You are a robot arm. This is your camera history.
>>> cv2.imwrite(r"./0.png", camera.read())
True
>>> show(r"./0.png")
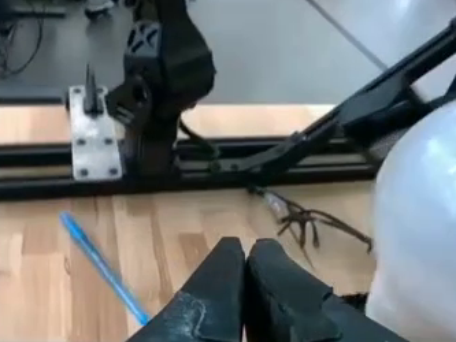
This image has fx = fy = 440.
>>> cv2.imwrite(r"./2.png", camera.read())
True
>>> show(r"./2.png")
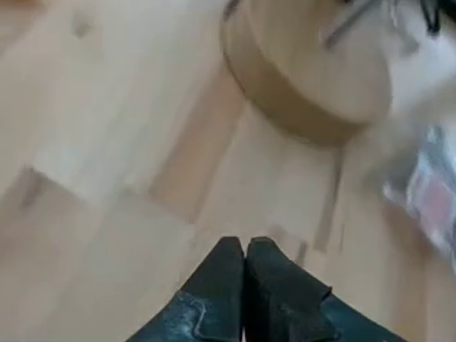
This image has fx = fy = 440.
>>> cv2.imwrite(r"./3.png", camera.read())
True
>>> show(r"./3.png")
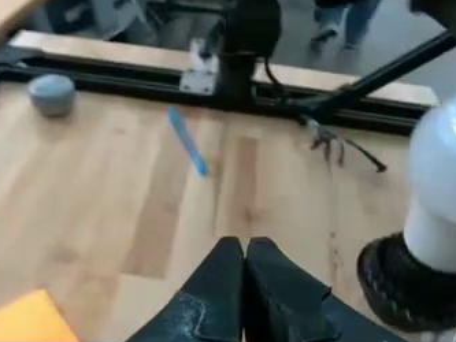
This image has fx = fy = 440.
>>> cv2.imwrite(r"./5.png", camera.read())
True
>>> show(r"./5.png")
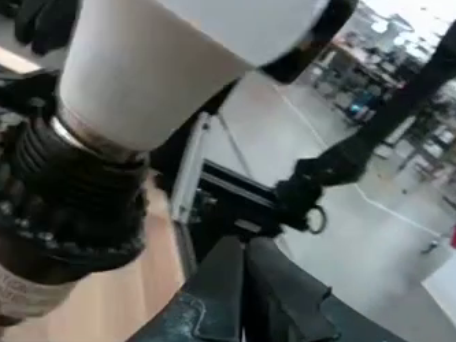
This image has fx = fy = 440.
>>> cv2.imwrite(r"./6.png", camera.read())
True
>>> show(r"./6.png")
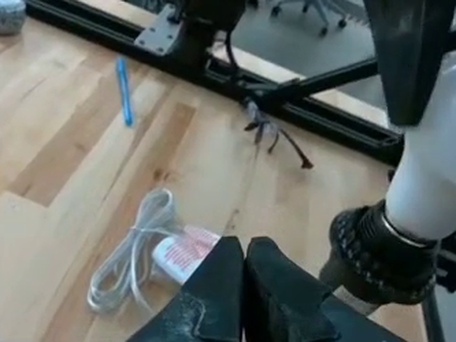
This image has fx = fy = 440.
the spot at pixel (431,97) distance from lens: 17.6 cm
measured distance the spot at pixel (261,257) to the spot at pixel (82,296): 31.0 cm
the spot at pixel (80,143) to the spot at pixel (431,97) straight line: 40.4 cm
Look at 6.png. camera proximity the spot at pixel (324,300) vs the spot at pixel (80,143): the spot at pixel (324,300)
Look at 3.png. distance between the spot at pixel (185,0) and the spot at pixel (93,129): 267.0 cm
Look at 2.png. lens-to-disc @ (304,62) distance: 30.8 cm
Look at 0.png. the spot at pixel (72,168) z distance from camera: 47.6 cm
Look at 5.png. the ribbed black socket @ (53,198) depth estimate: 18.3 cm
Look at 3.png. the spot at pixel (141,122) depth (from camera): 63.8 cm
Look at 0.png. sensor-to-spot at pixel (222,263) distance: 8.7 cm
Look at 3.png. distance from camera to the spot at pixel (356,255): 49.5 cm
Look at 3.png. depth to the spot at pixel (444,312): 30.2 cm
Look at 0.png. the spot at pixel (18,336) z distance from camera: 33.4 cm
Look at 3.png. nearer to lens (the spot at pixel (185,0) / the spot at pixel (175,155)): the spot at pixel (175,155)
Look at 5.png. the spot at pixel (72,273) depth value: 19.3 cm
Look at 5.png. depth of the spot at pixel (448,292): 324.5 cm
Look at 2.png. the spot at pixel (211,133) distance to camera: 27.5 cm
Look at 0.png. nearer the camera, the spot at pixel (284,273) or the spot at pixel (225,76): the spot at pixel (284,273)
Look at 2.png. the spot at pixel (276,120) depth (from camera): 31.1 cm
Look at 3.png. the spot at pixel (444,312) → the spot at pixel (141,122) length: 46.2 cm
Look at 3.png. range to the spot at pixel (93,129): 61.2 cm
